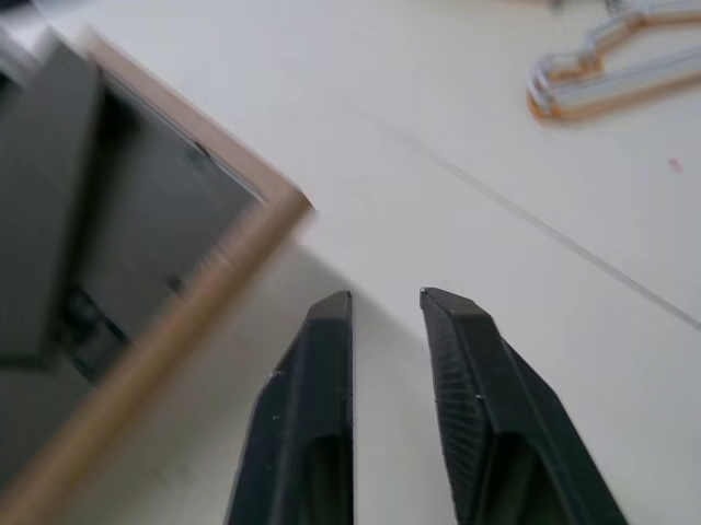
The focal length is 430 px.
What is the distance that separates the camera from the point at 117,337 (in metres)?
0.140

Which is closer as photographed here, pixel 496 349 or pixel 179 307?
pixel 496 349

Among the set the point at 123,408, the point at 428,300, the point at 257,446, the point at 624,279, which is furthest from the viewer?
the point at 624,279

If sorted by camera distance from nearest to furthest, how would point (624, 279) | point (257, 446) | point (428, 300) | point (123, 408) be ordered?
point (257, 446) → point (428, 300) → point (123, 408) → point (624, 279)

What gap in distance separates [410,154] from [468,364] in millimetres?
230

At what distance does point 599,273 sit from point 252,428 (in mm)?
203

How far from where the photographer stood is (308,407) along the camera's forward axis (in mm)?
62

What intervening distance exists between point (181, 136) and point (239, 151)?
0.080 feet

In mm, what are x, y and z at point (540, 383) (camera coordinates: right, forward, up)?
(30, 67, -19)

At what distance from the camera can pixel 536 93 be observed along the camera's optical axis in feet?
0.926

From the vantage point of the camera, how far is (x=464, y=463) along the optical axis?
0.068 meters

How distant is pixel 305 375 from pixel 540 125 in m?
0.268

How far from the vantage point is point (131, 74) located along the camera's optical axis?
0.587 ft

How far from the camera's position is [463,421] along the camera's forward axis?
0.067 meters

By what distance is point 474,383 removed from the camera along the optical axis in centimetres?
6.5

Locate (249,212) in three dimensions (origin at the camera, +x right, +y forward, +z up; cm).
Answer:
(-3.3, 14.8, 1.7)

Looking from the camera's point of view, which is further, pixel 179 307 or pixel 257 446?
pixel 179 307

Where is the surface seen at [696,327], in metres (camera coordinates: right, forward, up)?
(0.155, 0.188, -0.029)

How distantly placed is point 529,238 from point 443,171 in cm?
7.0

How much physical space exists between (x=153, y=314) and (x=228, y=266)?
0.094ft

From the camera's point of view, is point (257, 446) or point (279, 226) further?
point (279, 226)

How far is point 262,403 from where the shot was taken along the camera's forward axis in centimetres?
6.7

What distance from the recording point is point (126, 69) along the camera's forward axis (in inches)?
7.10
